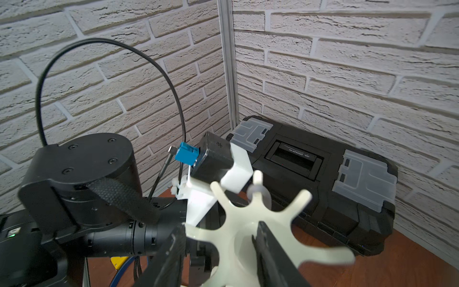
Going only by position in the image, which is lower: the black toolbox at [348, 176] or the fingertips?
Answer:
the fingertips
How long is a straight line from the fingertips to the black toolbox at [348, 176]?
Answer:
38.5 centimetres
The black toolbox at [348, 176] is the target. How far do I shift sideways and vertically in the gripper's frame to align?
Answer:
right 27.9 centimetres and down 13.8 centimetres
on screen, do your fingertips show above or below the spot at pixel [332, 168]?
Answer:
below
